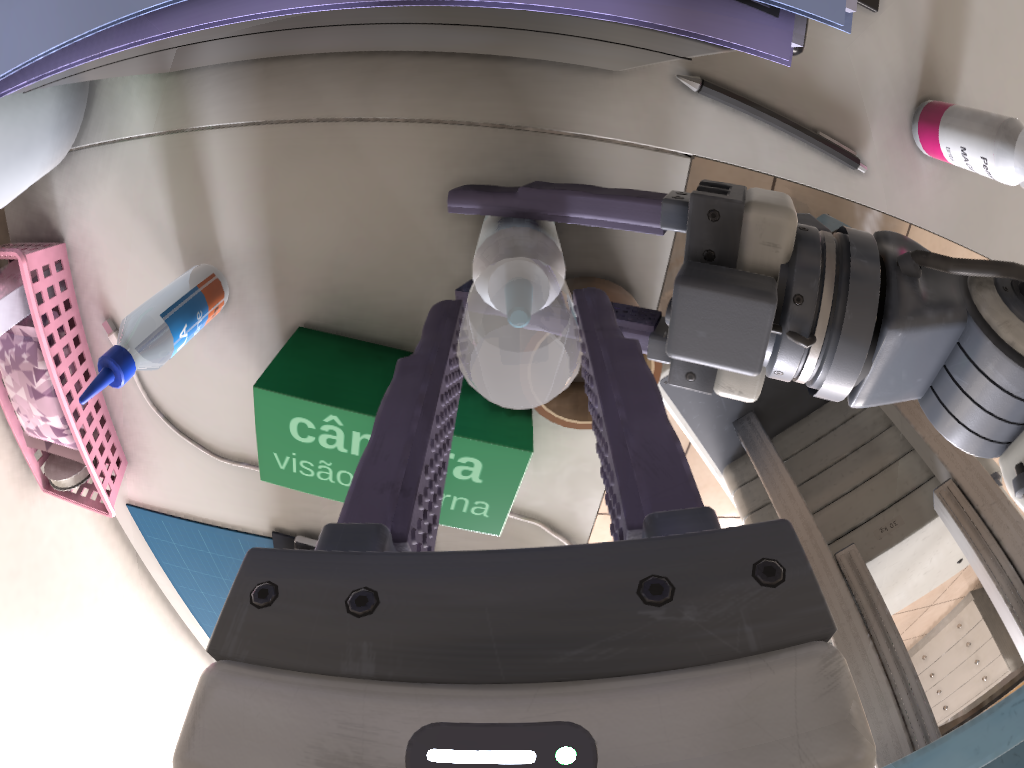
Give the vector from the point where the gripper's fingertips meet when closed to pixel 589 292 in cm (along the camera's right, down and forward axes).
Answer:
(2.2, -0.6, -1.2)

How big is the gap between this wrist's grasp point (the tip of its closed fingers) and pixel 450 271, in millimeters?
131

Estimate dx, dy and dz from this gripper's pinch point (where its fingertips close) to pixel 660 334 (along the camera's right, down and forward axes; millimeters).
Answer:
(60, 2, 36)

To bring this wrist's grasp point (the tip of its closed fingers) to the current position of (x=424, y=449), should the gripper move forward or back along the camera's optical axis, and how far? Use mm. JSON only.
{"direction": "back", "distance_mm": 67}

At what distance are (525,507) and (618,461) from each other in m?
0.313

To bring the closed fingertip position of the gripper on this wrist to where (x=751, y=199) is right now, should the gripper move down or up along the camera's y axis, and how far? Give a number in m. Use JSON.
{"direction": "up", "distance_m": 0.042}

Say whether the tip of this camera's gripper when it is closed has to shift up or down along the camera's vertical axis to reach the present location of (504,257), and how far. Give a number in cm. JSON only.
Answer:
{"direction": "up", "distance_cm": 2.6}

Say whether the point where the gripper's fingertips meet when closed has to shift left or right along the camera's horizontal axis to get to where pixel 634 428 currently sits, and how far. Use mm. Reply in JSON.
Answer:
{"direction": "right", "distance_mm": 22}

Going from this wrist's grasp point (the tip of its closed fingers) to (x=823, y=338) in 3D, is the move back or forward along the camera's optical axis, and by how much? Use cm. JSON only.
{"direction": "back", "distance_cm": 1.8}

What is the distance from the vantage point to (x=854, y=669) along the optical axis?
1.640 feet

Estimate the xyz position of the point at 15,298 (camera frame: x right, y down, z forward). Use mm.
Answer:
(-353, -61, 222)

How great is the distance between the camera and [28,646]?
0.287 m

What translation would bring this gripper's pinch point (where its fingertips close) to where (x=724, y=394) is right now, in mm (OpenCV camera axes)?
(84, 27, 24)

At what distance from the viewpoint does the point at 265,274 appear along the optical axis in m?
0.284

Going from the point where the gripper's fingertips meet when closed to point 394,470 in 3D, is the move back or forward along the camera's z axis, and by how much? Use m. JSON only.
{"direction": "back", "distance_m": 0.073}

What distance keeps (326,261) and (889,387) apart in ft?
0.976

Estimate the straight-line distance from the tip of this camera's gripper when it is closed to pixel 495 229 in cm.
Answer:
5.5

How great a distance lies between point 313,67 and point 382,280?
0.134 m

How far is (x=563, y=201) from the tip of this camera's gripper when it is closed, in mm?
60

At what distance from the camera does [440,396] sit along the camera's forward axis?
0.117 meters
